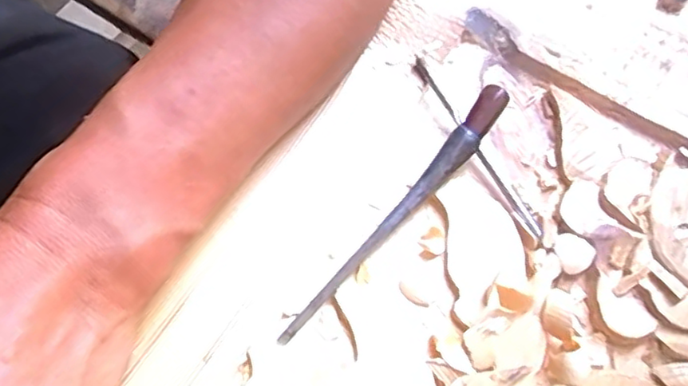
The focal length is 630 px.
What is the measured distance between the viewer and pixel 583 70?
0.300m

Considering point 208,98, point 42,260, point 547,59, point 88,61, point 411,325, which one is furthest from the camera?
point 88,61

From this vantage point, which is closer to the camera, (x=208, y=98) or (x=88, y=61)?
(x=208, y=98)

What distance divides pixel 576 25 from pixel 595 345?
0.505 feet

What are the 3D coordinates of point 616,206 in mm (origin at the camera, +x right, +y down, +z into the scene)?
(120, 6, 277)

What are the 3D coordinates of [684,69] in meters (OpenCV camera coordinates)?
(0.163, -0.059, 0.301)

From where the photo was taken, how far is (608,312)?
260 millimetres

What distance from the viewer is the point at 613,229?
0.894 ft

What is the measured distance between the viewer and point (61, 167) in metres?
0.224

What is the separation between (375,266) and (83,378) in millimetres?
122

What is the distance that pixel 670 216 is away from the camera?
0.272 metres

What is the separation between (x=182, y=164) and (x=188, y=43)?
0.153 feet

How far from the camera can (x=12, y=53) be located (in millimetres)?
343

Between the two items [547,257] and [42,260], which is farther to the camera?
[547,257]

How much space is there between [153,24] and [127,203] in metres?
0.182

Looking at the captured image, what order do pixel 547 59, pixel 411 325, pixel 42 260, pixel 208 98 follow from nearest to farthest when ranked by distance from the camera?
1. pixel 42 260
2. pixel 208 98
3. pixel 411 325
4. pixel 547 59

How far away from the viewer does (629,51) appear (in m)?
0.302

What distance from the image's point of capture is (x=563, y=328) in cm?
25.3

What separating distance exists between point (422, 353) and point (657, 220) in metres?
0.118

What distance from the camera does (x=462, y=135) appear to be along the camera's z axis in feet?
0.898

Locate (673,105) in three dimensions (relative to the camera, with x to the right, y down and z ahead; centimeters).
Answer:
(15.3, -4.1, 29.2)

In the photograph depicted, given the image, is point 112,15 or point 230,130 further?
point 112,15

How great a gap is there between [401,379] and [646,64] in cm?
19.0
